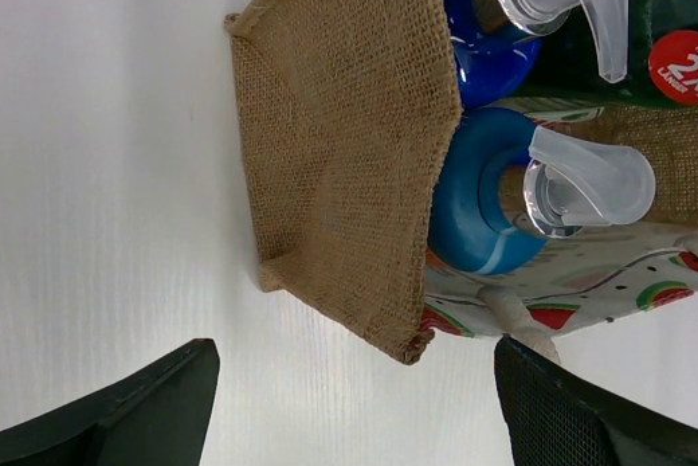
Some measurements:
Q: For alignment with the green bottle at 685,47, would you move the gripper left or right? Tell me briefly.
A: right
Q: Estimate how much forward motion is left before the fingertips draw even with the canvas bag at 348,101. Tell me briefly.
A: 4 inches from the fingertips.
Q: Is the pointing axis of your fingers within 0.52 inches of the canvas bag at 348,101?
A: No
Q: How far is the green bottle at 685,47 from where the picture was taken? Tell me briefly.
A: 7 inches from the camera.
